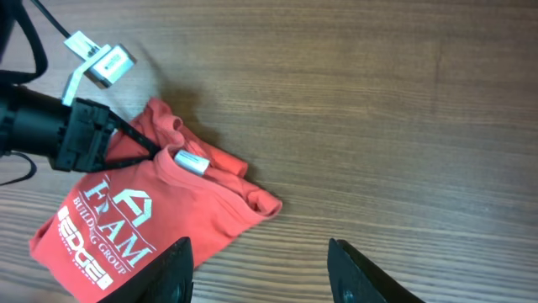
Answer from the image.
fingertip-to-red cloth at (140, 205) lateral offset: 13.9 cm left.
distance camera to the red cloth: 29.8 cm.
